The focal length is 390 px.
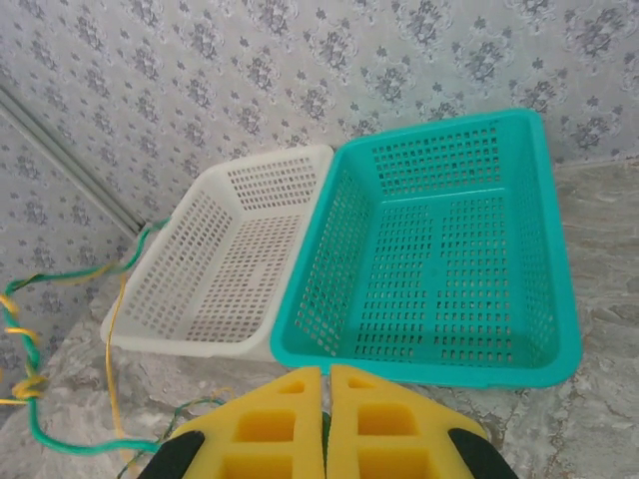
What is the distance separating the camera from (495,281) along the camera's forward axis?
0.446m

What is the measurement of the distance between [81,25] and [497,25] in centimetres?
56.8

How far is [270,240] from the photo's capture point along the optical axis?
65.0 cm

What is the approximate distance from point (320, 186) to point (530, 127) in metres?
0.261

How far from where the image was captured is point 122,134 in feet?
2.335

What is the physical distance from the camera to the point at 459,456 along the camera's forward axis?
56mm

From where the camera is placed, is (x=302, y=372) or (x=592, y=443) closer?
(x=302, y=372)

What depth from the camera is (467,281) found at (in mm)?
456

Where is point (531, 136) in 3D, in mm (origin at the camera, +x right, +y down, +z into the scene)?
(238, -117, 437)

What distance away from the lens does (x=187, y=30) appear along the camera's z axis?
529 millimetres

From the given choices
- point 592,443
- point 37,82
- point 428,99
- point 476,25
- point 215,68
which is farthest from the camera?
point 37,82

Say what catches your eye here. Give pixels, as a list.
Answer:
- green strand (60,274)

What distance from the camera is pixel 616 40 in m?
0.418

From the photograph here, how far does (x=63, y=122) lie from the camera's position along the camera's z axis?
0.727m

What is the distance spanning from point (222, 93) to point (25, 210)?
1.480 feet

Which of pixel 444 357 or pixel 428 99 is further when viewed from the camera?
pixel 428 99

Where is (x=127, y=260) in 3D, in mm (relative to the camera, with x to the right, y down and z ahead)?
(-401, 44, 803)

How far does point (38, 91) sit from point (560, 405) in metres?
0.888
